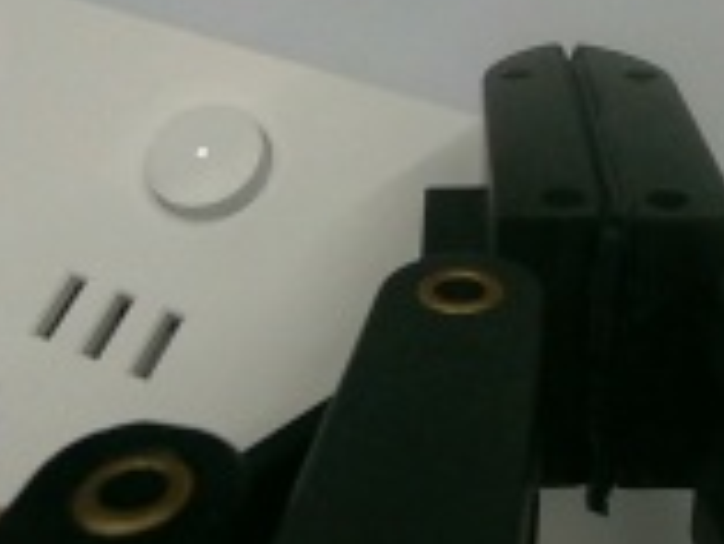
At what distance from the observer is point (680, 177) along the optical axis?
0.086 metres

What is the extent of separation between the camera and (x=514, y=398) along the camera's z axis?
2.59 inches

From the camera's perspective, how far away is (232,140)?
0.119 metres

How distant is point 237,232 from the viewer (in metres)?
0.115

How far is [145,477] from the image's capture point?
2.60 inches

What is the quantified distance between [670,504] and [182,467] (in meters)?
0.046

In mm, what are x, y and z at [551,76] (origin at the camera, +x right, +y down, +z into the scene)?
(21, -22, 108)

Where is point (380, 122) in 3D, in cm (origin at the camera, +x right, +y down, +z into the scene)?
(0.2, -1.8, 11.8)

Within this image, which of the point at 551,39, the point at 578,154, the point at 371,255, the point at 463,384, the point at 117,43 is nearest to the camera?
the point at 463,384

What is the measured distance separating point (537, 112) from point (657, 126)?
12mm

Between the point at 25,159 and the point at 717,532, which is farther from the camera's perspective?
the point at 25,159

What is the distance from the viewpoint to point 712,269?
0.266ft

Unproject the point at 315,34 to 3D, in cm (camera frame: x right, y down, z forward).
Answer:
(-0.7, -4.0, 16.8)

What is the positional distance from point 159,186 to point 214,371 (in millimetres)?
24

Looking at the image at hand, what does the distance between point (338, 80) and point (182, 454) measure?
0.066 m

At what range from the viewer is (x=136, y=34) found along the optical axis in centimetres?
13.3

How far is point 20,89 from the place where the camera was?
132mm

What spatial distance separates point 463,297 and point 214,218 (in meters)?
0.045

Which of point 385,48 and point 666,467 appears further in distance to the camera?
point 385,48

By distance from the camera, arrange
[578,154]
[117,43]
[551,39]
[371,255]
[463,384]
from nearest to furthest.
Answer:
[463,384] < [578,154] < [371,255] < [117,43] < [551,39]

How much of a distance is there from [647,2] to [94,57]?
8.7 centimetres

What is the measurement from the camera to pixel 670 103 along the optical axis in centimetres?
10.0
